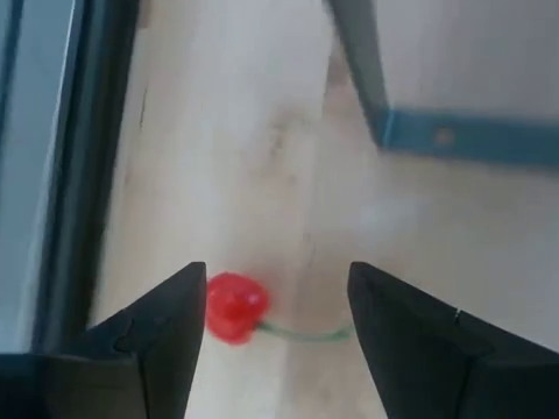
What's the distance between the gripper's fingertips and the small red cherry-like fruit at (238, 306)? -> 3.1 centimeters
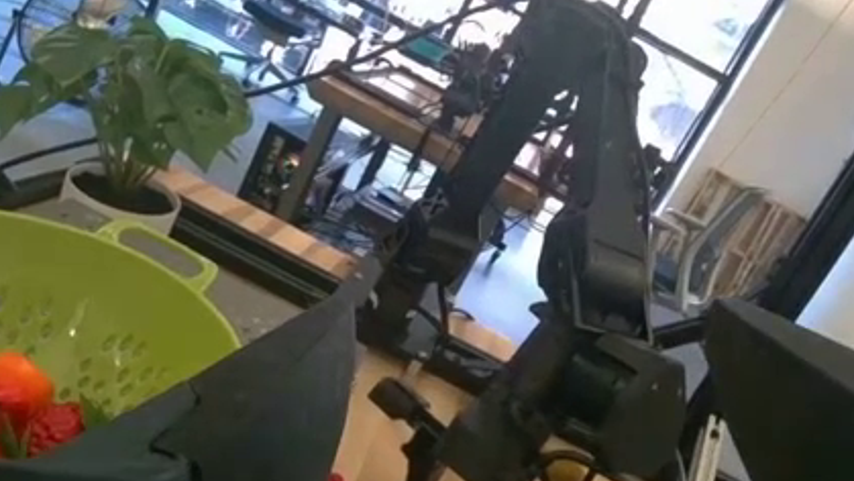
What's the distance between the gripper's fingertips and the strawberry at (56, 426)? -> 22.8 centimeters
